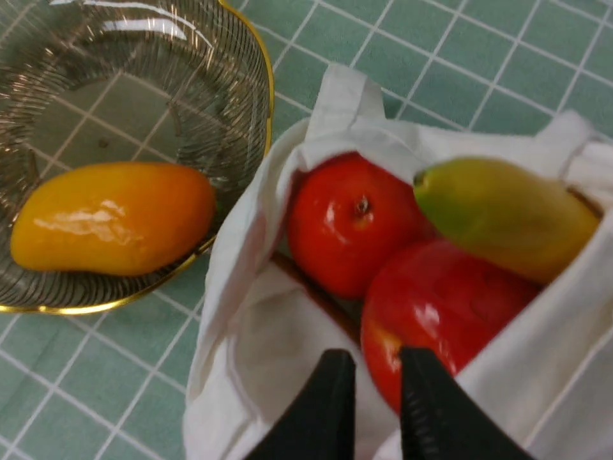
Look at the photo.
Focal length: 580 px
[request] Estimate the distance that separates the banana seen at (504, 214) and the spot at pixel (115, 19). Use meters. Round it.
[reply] Roughly 0.30 meters
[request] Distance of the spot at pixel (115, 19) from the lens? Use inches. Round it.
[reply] Roughly 15 inches
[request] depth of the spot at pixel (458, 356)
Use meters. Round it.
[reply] Roughly 0.22 meters
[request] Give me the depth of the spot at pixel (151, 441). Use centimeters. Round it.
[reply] Roughly 34 centimeters
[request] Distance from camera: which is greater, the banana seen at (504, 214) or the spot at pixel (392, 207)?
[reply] The spot at pixel (392, 207)
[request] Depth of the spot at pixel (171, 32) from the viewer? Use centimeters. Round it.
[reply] Roughly 39 centimeters
